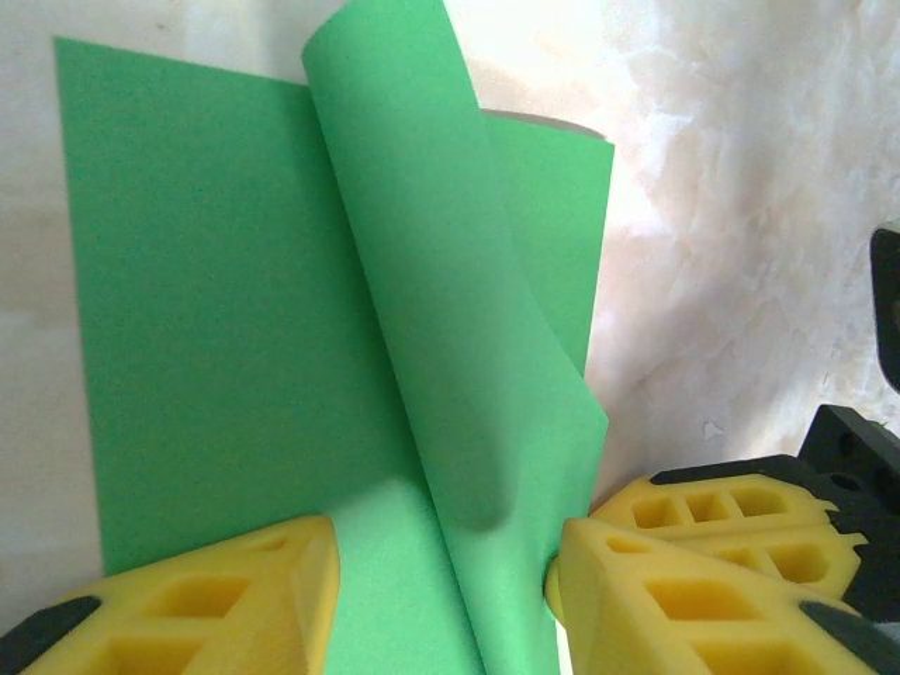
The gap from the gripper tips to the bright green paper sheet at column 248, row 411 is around 4.0 centimetres.
